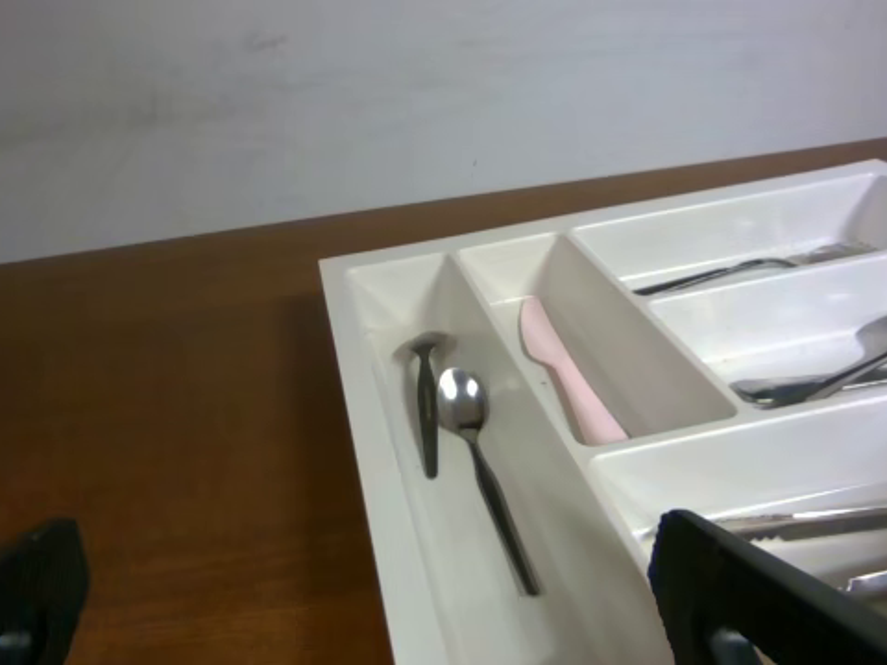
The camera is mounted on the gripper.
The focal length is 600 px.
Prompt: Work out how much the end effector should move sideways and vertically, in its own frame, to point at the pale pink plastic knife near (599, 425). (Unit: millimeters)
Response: Move 124 mm right and 117 mm down.

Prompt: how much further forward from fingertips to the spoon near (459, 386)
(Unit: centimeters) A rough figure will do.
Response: 22 cm.

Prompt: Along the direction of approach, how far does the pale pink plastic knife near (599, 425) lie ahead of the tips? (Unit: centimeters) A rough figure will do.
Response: Something like 20 cm.

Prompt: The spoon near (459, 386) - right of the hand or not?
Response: yes

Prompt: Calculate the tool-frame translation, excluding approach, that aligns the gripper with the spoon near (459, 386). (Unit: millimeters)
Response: Go 48 mm right and 102 mm down.

